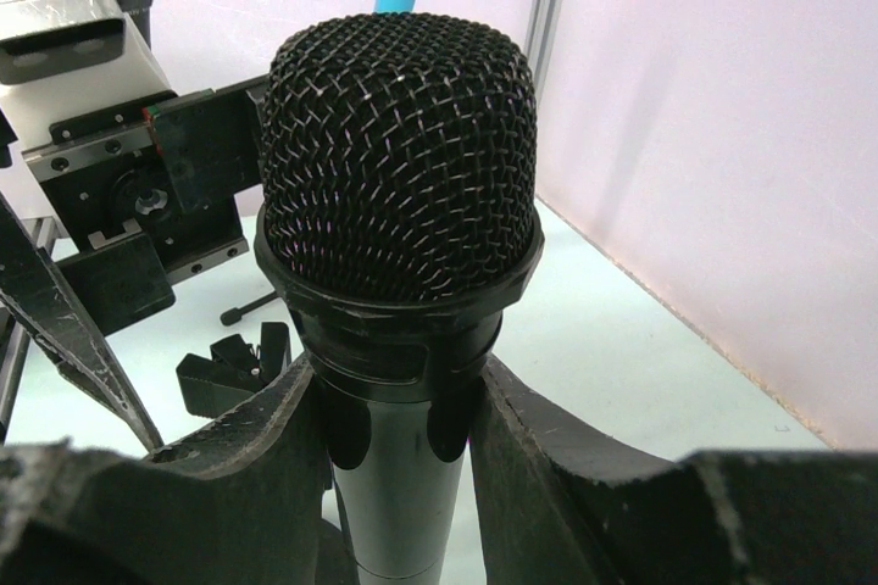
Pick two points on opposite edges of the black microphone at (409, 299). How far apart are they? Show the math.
Physical size ≈ 4.0 cm
Edges: (283, 299), (517, 299)
Size in pixels = 517 - 283 = 234 px
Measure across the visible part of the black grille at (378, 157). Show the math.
Physical size ≈ 4.5 cm
Edges: (262, 157), (534, 157)
Size in pixels = 534 - 262 = 272 px
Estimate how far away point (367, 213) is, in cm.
7.9
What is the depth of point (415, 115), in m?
0.07
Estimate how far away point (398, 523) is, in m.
0.14
